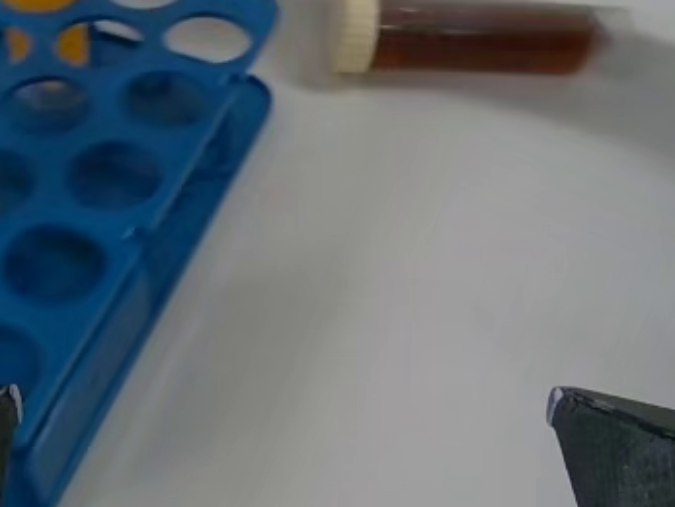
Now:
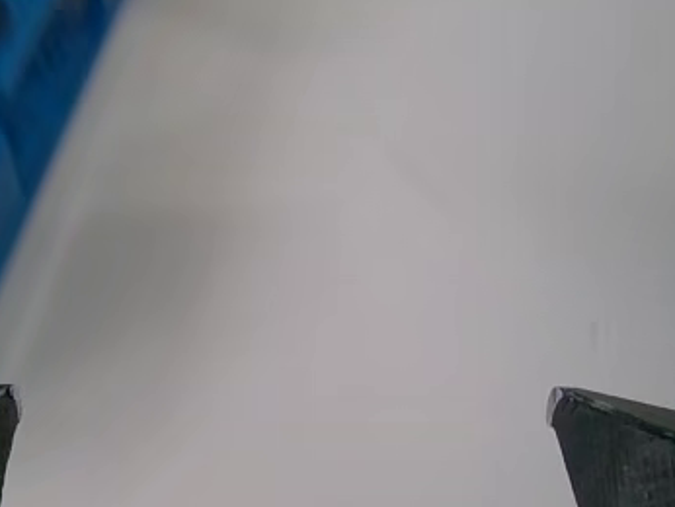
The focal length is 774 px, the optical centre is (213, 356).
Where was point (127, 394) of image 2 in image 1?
[222, 495]
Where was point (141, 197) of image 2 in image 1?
[248, 328]
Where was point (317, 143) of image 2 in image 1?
[403, 295]
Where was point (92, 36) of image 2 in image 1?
[219, 190]
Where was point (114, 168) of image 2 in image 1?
[227, 301]
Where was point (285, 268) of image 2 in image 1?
[368, 400]
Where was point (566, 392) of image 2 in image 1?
on the gripper
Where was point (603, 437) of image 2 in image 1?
on the gripper
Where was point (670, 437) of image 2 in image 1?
on the gripper
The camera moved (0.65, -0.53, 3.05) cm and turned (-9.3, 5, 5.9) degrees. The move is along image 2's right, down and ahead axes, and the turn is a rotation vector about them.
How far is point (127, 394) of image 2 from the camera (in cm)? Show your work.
In image 1: (222, 495)
Lens distortion: small
With the camera's turn undone = (222, 495) rotated by (9.3, -5, -5.9) degrees = (162, 370)
Disparity in x = 162 - 127 = 35 px
Pixels from centre = 162 - 213 = -51 px
Depth = (focal length × move right - pixels from centre × move ahead) / disparity = (774 × 0.65 - (-51) × 3.05) / 35 = (503.1 - (-155.55)) / 35 = 658.65 / 35 = 18.8 cm
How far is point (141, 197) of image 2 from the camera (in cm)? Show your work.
In image 1: (248, 328)
Lens distortion: small
With the camera's turn undone = (248, 328) rotated by (9.3, -5, -5.9) degrees = (171, 200)
Disparity in x = 171 - 141 = 30 px
Pixels from centre = 171 - 213 = -42 px
Depth = (focal length × move right - pixels from centre × move ahead) / disparity = (774 × 0.65 - (-42) × 3.05) / 30 = (503.1 - (-128.1)) / 30 = 631.2 / 30 = 21.0 cm
